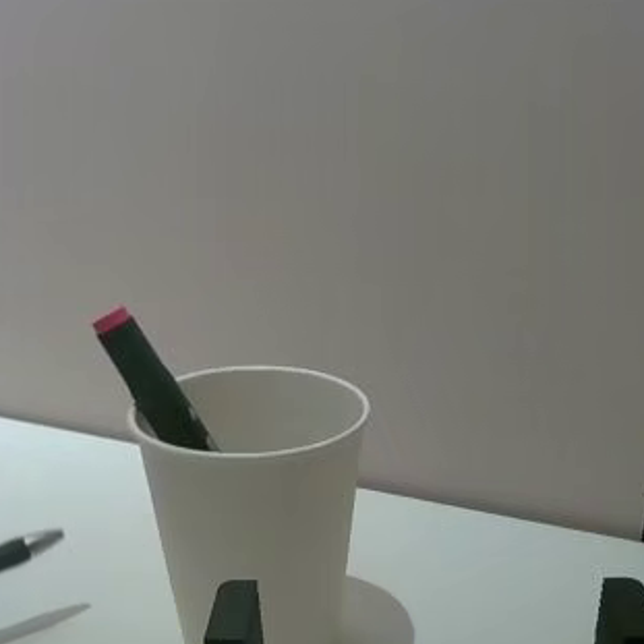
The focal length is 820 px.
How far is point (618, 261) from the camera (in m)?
0.39
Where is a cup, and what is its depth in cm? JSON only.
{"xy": [257, 508], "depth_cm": 27.6}
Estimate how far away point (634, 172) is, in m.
0.38
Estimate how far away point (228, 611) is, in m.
0.16
